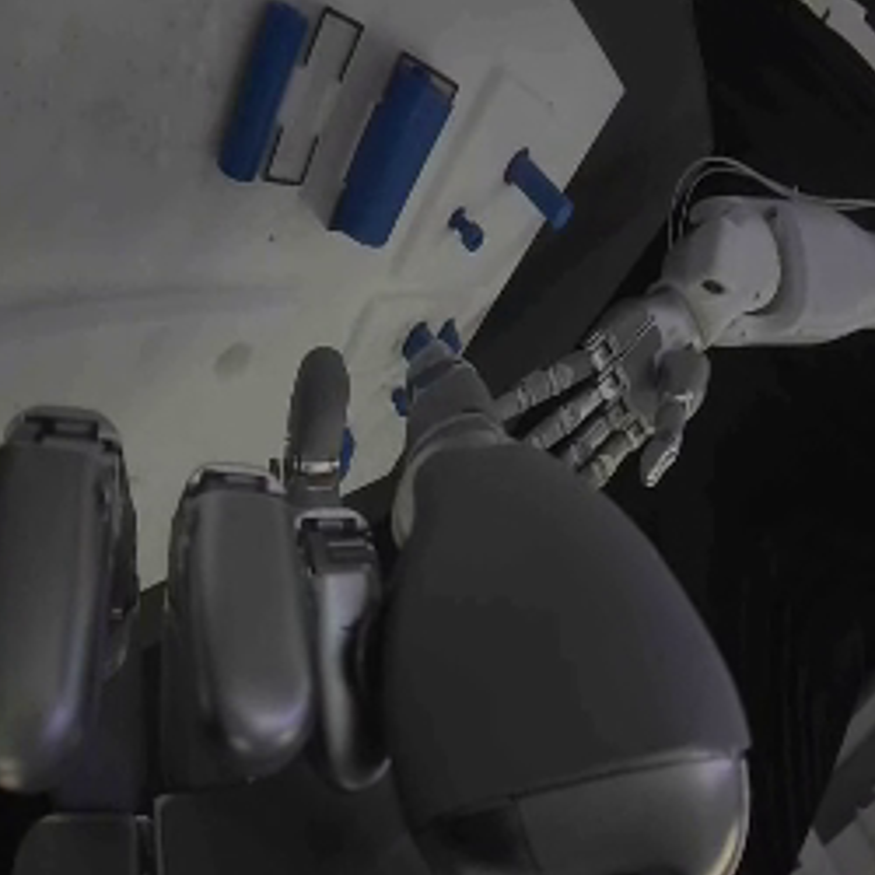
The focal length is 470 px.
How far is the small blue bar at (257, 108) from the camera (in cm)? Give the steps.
Real size ≈ 5.2 cm
Edge pixels: (234, 178), (290, 9)
Size in pixels = √((290 − 234)² + (178 − 9)²) = 178 px
Depth = focal length × real size / size in pixels = 470 × 5.2 / 178 = 13.7 cm
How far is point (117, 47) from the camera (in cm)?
10.8
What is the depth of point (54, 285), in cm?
14.1
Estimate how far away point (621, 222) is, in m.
0.519
